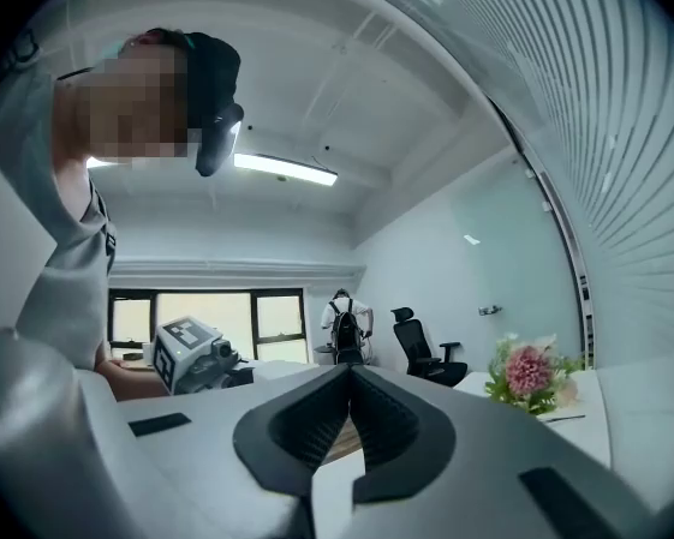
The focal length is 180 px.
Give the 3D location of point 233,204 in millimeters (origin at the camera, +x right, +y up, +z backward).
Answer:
(-1787, 1111, -2844)

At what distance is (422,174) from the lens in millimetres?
2206

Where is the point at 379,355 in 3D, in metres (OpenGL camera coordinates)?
(0.702, -1.481, -2.863)

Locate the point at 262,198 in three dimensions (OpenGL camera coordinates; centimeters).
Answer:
(-134.2, 126.3, -304.3)

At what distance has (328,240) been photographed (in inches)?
136.58

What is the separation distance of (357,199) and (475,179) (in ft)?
7.230

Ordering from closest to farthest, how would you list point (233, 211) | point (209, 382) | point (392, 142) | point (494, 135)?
1. point (209, 382)
2. point (494, 135)
3. point (392, 142)
4. point (233, 211)

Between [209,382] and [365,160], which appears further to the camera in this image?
[365,160]

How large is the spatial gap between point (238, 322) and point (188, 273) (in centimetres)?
110.5

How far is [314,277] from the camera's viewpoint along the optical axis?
3295 mm

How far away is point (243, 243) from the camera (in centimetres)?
277.5

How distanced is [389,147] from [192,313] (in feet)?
13.128

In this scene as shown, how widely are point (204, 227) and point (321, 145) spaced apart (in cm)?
216.7

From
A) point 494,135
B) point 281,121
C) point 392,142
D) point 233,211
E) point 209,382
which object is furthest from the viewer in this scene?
point 233,211

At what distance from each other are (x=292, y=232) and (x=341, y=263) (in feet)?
3.452

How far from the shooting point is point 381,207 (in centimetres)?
297.3

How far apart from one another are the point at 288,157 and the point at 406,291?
7.851 feet

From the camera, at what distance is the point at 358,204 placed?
139.11 inches

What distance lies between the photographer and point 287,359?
9.631ft

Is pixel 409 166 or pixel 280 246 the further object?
pixel 280 246

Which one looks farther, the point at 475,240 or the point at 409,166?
the point at 409,166

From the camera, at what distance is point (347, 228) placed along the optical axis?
12.225ft

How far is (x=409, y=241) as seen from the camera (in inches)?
94.22
